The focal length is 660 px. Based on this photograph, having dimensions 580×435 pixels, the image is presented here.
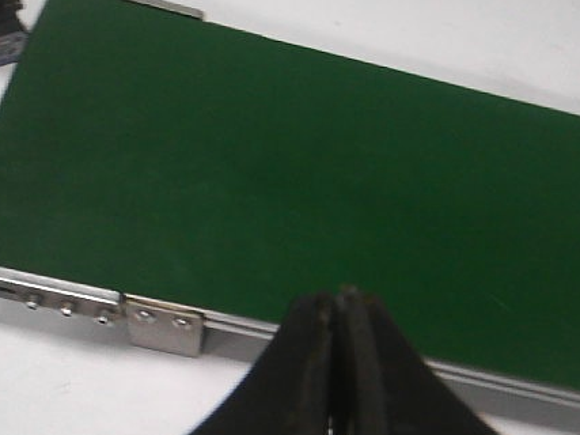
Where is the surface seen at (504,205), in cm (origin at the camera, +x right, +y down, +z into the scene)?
(10.7, -0.6, 32.6)

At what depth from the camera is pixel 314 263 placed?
300mm

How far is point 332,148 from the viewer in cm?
32.6

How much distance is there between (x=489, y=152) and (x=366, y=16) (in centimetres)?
16.4

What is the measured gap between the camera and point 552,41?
47.0cm

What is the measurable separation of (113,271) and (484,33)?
1.038ft

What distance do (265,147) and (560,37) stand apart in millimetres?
276

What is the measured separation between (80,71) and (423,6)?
10.01 inches

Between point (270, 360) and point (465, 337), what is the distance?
0.22 m

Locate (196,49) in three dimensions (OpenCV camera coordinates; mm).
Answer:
(-47, -85, 338)

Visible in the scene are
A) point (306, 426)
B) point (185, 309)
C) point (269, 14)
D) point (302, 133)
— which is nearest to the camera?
point (306, 426)

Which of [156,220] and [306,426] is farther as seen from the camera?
[156,220]

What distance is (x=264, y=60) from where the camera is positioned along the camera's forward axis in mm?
341

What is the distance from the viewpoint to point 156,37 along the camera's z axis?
337 millimetres

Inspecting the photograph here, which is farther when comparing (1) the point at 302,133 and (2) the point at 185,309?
(1) the point at 302,133

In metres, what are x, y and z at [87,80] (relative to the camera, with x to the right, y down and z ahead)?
(-0.096, -0.065, 0.321)

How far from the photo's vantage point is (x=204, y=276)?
11.41 inches

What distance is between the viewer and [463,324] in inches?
11.69

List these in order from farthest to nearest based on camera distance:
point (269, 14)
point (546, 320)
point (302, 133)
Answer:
point (269, 14)
point (302, 133)
point (546, 320)

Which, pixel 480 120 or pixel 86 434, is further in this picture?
pixel 480 120

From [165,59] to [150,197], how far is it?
3.01 inches

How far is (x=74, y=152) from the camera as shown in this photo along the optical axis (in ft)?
1.00

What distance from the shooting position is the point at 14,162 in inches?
11.80
